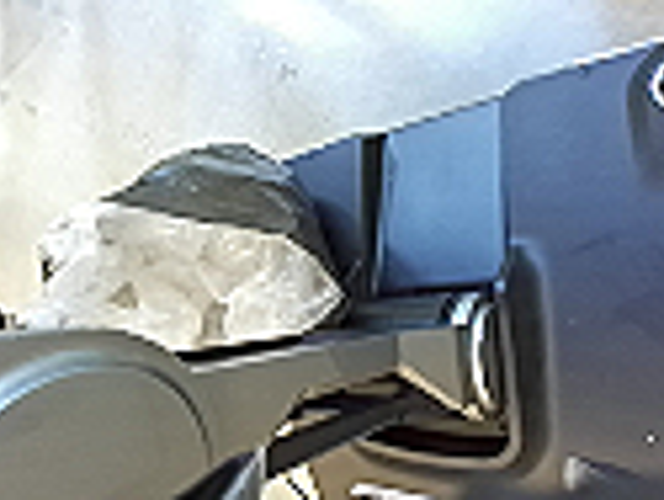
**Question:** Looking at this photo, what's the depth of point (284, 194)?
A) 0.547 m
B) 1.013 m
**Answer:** A)

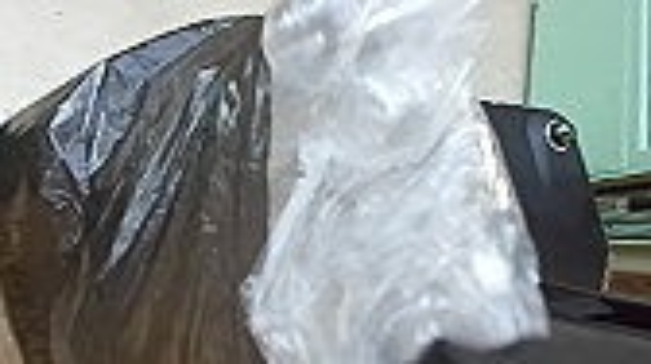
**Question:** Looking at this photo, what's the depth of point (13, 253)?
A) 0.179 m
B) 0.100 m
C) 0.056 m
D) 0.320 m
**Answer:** A)

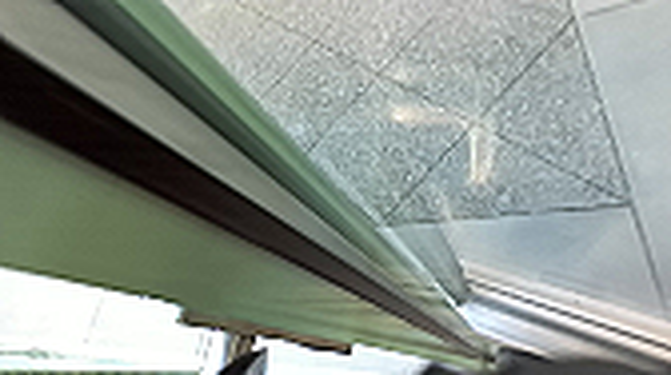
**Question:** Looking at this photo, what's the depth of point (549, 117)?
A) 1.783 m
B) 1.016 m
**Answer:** B)

